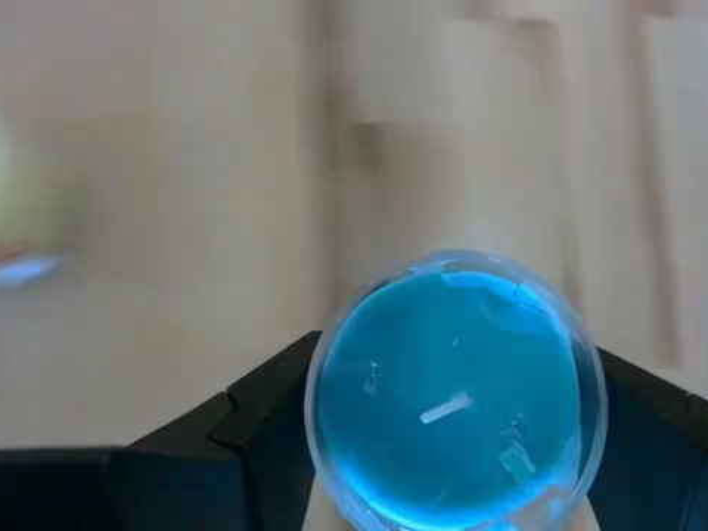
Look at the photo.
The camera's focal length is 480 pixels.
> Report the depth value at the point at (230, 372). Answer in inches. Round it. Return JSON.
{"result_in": 6}
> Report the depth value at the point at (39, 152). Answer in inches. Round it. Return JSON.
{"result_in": 6}
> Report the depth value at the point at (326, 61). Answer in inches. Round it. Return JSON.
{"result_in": 8}
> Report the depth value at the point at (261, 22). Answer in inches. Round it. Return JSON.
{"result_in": 6}
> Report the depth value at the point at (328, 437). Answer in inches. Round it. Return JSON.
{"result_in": 3}
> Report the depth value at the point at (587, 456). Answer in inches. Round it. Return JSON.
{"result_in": 3}
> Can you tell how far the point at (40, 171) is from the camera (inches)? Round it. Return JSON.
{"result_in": 6}
